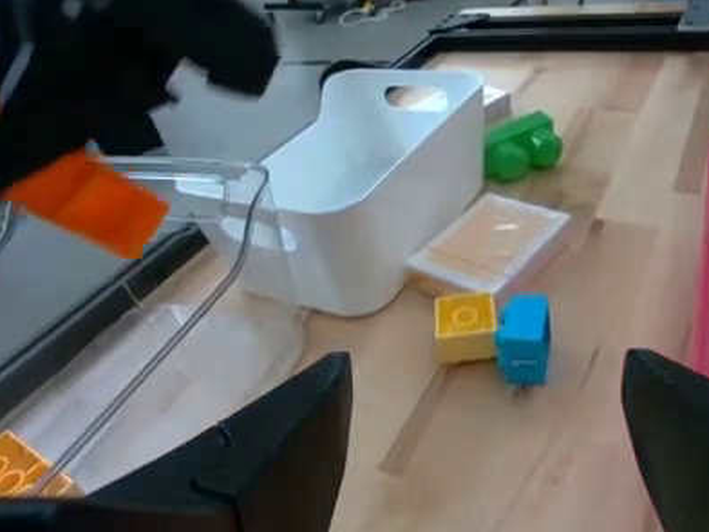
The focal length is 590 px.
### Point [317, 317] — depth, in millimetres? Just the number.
370

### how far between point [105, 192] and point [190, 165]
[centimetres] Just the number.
9.5

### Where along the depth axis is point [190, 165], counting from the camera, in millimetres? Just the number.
336

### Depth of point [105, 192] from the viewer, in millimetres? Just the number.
246

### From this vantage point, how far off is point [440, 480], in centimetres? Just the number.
25.8

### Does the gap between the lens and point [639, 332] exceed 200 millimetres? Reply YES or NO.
YES.

